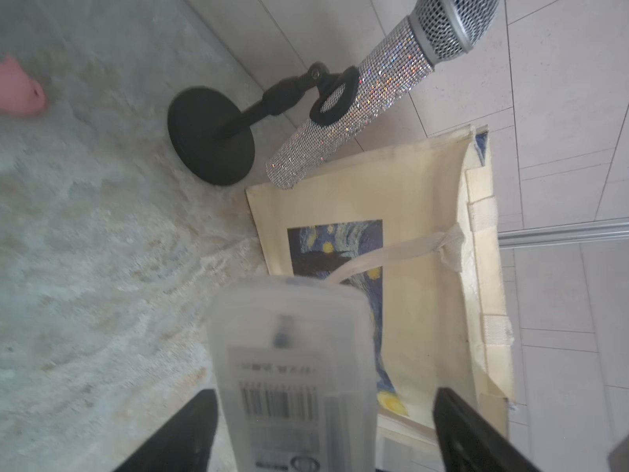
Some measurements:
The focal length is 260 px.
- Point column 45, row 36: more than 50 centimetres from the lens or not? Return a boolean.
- False
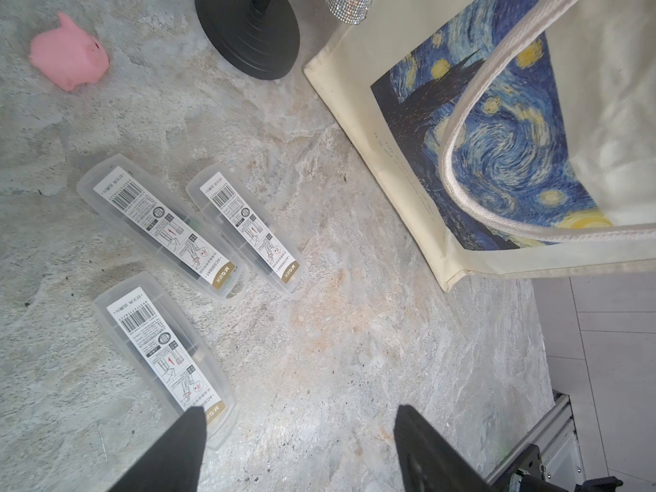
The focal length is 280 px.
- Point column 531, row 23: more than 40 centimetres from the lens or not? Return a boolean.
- False
